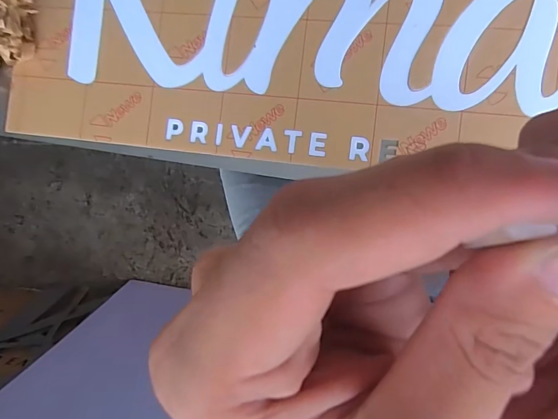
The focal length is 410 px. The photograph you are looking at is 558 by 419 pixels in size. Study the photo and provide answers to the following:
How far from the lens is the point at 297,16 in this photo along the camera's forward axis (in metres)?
0.509

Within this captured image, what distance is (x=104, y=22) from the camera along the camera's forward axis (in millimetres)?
578

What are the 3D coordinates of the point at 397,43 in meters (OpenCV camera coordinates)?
(0.143, -0.200, 0.478)

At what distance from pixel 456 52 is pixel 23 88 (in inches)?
23.24

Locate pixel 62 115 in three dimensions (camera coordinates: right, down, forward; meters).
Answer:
(-0.298, -0.132, 0.596)

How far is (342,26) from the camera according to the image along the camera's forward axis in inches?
19.43

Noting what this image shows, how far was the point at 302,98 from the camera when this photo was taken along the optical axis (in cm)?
51.2

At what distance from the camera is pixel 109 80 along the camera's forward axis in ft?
1.904

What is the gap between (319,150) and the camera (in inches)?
20.04

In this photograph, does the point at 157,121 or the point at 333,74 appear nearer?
the point at 333,74

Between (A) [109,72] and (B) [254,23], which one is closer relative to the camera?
(B) [254,23]

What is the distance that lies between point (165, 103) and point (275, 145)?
163 millimetres

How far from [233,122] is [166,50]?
5.39 inches

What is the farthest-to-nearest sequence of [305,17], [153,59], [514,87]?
[153,59] > [305,17] > [514,87]

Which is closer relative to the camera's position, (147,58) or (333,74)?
(333,74)

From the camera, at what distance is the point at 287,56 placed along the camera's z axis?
0.514 m

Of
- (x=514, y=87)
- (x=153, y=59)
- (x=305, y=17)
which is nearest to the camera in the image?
(x=514, y=87)

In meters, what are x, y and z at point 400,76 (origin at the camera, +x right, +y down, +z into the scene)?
(0.146, -0.159, 0.478)

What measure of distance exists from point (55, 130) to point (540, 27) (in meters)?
0.637

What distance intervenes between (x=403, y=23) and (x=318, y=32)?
10.4cm

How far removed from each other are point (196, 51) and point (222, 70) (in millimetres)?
45

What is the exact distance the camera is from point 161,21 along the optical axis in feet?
1.827

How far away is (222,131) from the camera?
1.776ft
